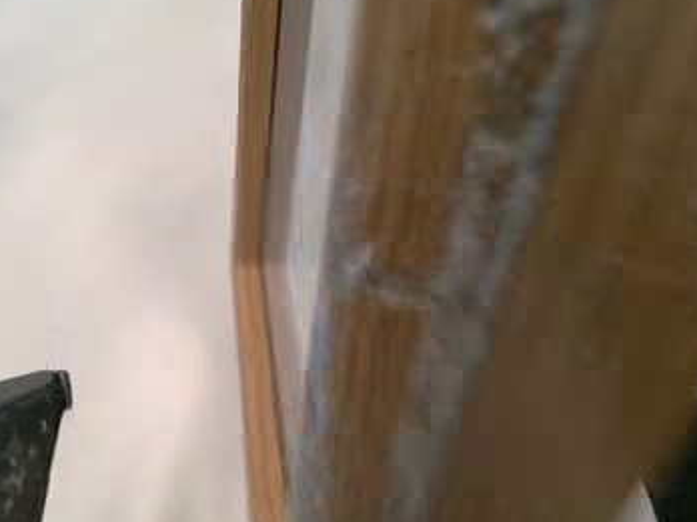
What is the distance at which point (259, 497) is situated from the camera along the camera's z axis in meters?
0.151

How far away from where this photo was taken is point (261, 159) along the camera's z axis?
18.5 centimetres

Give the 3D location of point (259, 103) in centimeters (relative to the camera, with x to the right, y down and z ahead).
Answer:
(-2.0, -3.5, 18.1)

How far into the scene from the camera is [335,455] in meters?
0.067

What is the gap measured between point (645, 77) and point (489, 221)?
1.3cm

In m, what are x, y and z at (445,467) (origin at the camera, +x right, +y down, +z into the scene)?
(0.008, 0.017, 0.063)

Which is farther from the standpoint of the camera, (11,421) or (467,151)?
(11,421)

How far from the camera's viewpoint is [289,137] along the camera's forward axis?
0.169 metres

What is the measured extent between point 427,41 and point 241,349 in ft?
0.465

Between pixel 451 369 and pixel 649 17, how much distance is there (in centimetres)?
3.1

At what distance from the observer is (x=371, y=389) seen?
0.203 ft

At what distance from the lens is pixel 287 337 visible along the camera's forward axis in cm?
17.7

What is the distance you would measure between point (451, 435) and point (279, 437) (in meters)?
0.104

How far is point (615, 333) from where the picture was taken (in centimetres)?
6.0

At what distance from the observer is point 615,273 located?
5.8cm

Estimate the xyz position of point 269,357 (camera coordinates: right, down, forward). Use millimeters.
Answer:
(-18, 22, 181)

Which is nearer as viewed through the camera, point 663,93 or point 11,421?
point 663,93

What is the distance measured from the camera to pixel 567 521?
70mm

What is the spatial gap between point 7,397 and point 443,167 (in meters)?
0.052

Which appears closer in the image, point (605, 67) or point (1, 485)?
point (605, 67)
